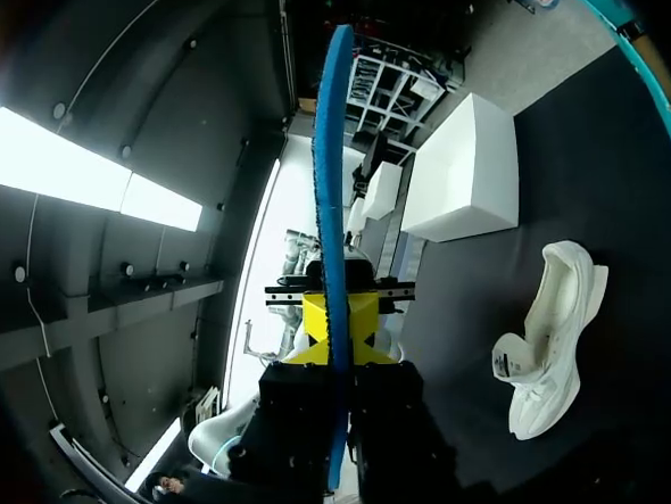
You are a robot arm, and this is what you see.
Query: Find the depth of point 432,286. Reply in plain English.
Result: From where the picture was taken, point 432,286 is about 28.5 inches away.
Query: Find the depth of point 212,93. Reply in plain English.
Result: From where the picture was taken, point 212,93 is about 105.1 inches away.
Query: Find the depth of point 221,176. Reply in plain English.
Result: From where the picture was taken, point 221,176 is about 160.5 inches away.
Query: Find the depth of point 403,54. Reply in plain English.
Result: From where the picture was taken, point 403,54 is about 91.3 inches away.
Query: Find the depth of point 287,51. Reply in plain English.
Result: From where the picture was taken, point 287,51 is about 115.6 inches away.
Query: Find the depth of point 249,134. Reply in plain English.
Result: From where the picture was taken, point 249,134 is about 180.7 inches away.
